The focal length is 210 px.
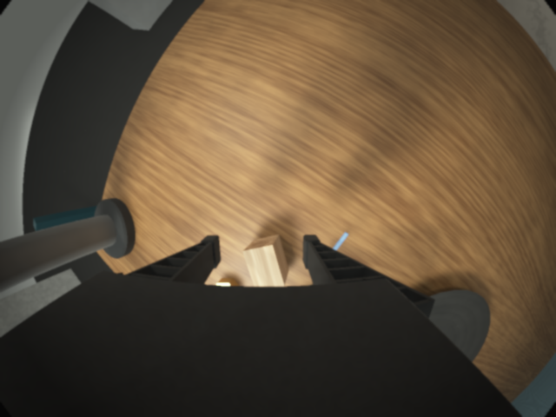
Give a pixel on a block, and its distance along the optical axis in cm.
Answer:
(267, 261), 18.1 cm

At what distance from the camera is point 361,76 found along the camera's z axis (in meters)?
0.176

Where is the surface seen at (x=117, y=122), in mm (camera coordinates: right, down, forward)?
(-1181, -630, 1143)

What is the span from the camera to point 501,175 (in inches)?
6.12

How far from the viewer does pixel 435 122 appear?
0.168 meters

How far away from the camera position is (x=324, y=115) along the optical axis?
189mm

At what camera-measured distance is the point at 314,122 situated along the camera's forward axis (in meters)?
0.192

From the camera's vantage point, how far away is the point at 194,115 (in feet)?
0.691

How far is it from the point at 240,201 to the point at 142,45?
179.4 centimetres

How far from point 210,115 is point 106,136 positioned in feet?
5.408

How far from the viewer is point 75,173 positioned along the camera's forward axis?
51.58 inches

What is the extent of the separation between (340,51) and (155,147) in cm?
24.3

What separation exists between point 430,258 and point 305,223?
0.495 feet

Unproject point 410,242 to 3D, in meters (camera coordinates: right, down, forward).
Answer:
(0.141, 0.036, 0.191)

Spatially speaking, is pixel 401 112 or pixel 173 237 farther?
pixel 173 237

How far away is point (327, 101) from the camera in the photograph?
0.186m

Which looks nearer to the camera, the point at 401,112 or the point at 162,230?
the point at 401,112
